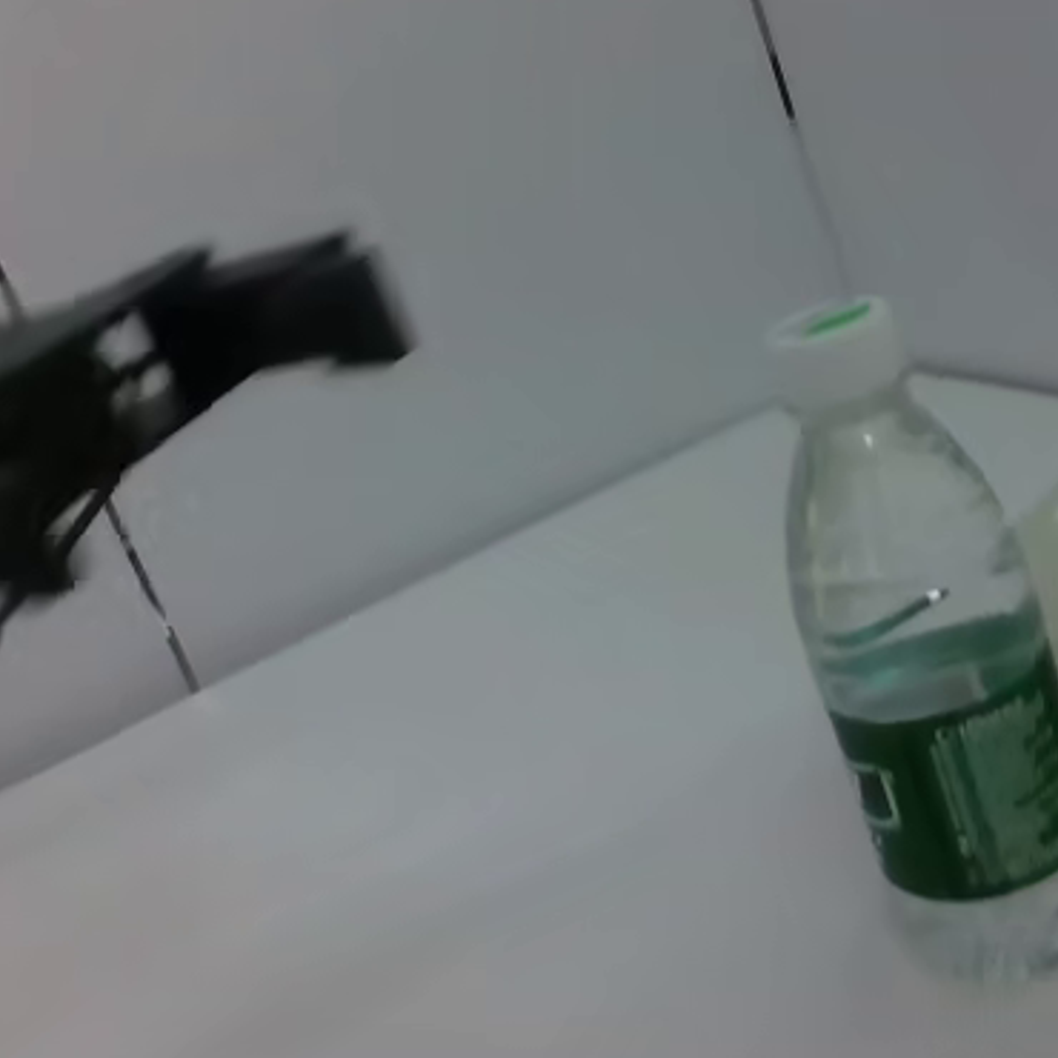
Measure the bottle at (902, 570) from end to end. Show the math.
Actual size ≈ 17.9 cm
Opposite edges: (816, 311), (1038, 975)
Size in the image = √((1038 - 816)² + (975 - 311)²) = 700 px
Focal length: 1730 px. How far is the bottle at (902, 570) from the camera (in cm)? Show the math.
Distance from the camera = focal length × actual size / size in the image = 1730 × 17.9 / 700 = 44.2 cm
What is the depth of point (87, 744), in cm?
83.0
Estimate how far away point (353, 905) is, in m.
0.593
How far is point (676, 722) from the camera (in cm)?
64.2
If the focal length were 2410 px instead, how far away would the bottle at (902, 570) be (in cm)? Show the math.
Distance from the camera = focal length × actual size / size in the image = 2410 × 17.9 / 700 = 61.6 cm
